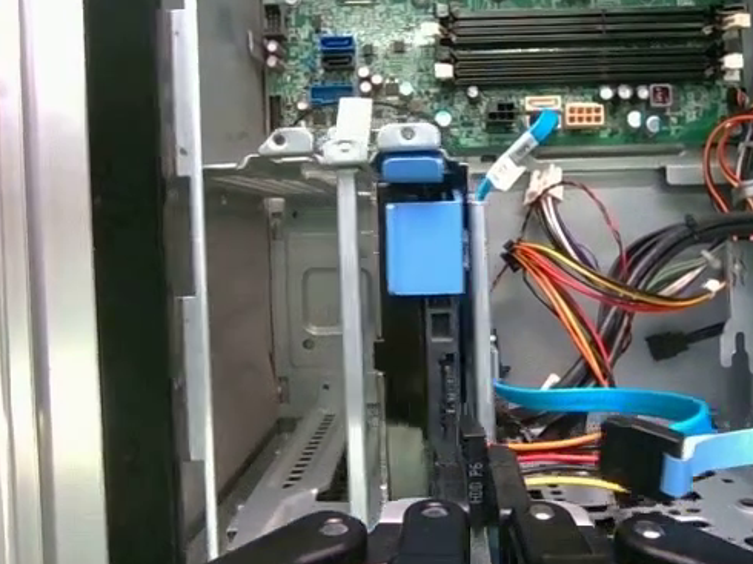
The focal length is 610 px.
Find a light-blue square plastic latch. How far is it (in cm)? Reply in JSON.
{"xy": [426, 242], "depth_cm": 17.1}
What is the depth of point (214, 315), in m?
0.234
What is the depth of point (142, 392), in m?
0.156
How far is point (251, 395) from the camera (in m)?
0.269
